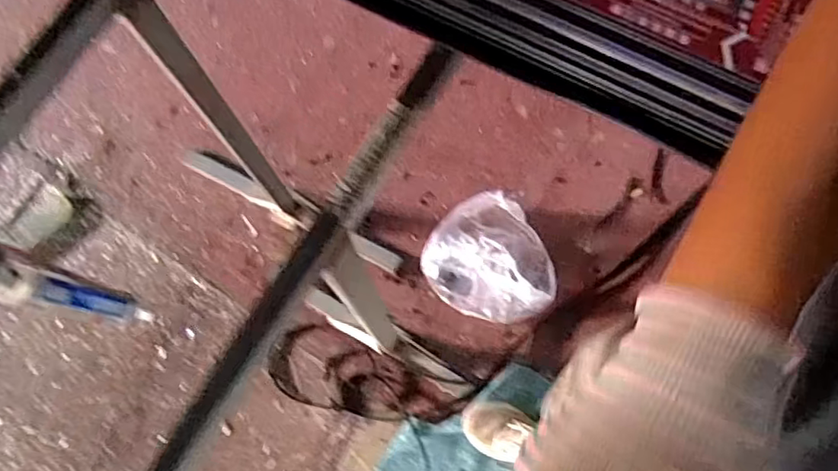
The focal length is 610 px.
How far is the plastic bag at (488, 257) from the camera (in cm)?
136.5
